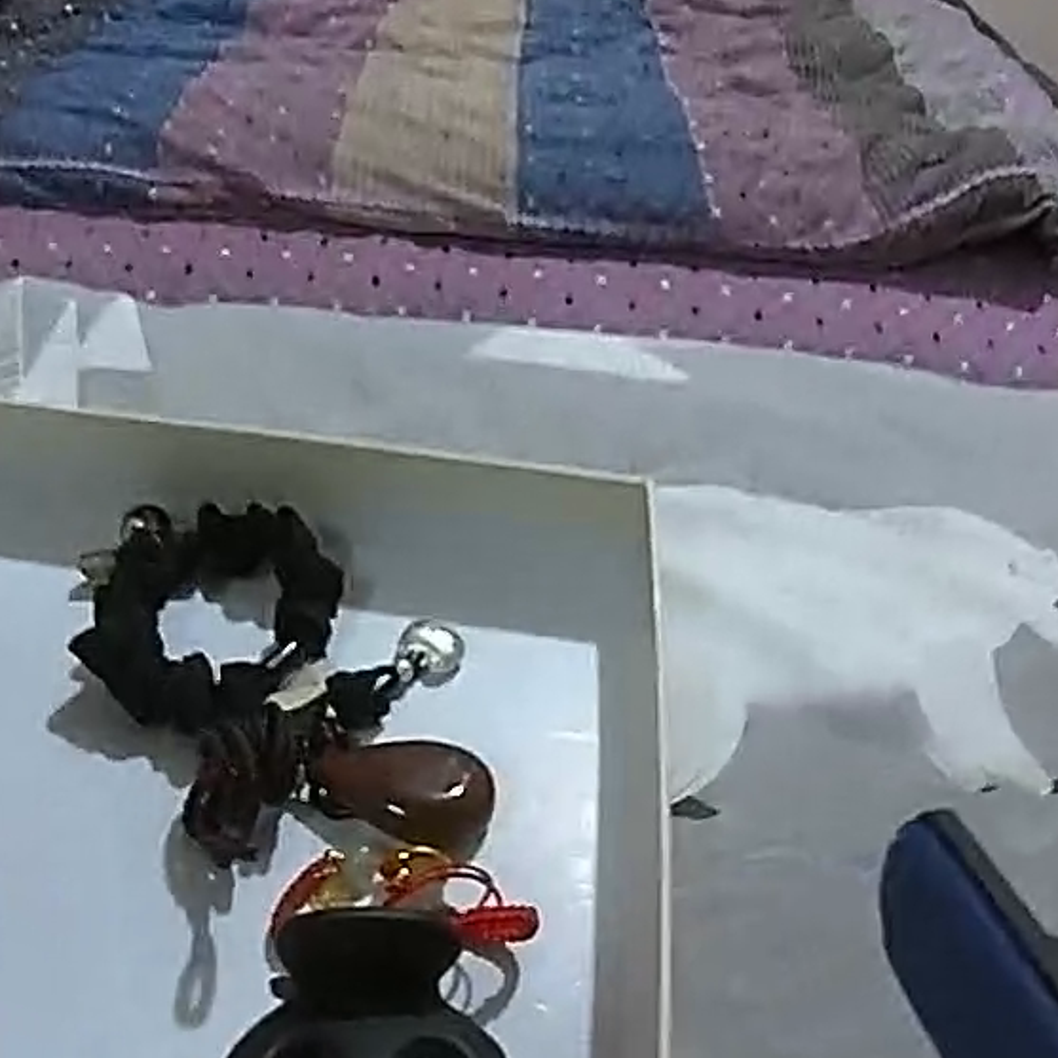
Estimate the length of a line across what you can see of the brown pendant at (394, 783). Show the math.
True size ≈ 4.0 cm
Endpoints: (313, 760), (492, 812)
Size in the image = √((492 − 313)² + (812 − 760)²) = 186 px
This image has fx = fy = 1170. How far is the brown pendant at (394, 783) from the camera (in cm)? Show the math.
Depth = focal length × true size ÷ size in the image = 1170 × 4.0 ÷ 186 = 25.2 cm
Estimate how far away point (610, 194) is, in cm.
97.8
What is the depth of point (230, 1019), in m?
0.21
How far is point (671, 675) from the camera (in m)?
0.29
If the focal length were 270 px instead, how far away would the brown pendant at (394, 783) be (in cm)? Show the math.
Depth = focal length × true size ÷ size in the image = 270 × 4.0 ÷ 186 = 5.8 cm
